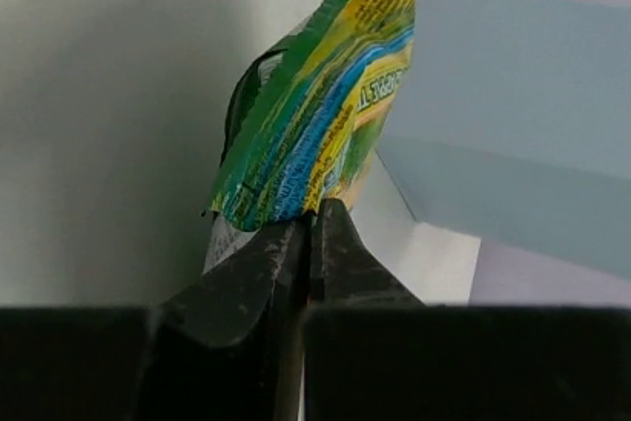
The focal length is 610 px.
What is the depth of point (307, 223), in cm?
12.3
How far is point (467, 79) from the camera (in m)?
0.375
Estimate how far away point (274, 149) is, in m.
0.127
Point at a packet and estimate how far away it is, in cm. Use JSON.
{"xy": [307, 109], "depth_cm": 13.4}
